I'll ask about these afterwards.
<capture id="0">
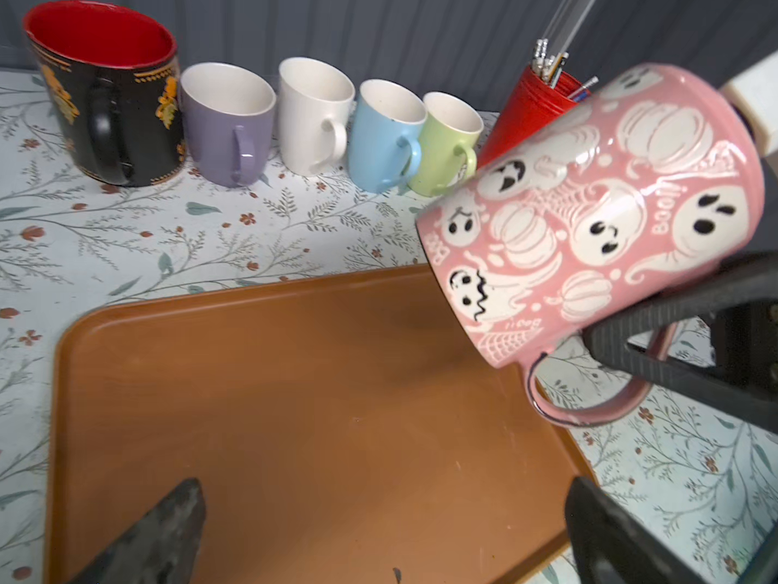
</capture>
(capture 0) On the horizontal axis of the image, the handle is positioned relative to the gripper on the left.
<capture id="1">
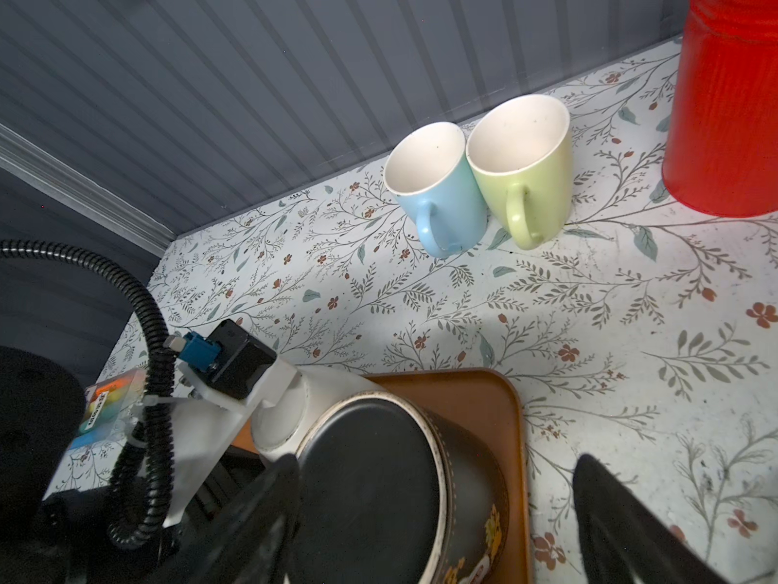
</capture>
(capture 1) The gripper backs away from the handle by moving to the left.
